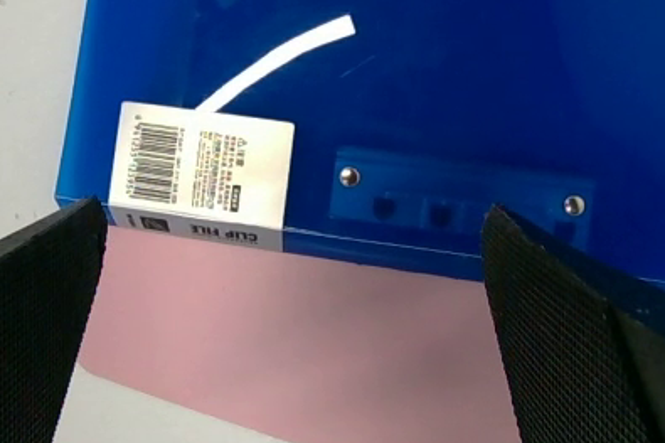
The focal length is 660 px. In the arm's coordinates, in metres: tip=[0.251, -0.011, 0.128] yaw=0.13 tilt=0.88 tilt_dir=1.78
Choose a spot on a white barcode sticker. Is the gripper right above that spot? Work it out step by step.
White barcode sticker: at (194, 174)
Where the gripper would land: (326, 180)
Error right in the picture ≈ -0.052 m
Error up in the picture ≈ 0.002 m
Picture right, in the arm's axes = (cos(yaw), sin(yaw)) = (cos(0.13), sin(0.13)) = (0.992, 0.130)
Picture up, in the arm's axes = (-sin(yaw), cos(yaw)) = (-0.130, 0.992)
Move = error right * picture right + error up * picture up = -0.052 * (0.992, 0.130) + 0.002 * (-0.130, 0.992) = (-0.052, -0.005) m
New position = tip + move = (0.251, -0.011) + (-0.052, -0.005) = (0.199, -0.016) m
Distance to move = sqrt((-0.052)^2 + (-0.005)^2) = 0.052 m
Lined up (within 0.02 m)? 0.052 >= 0.02, so no
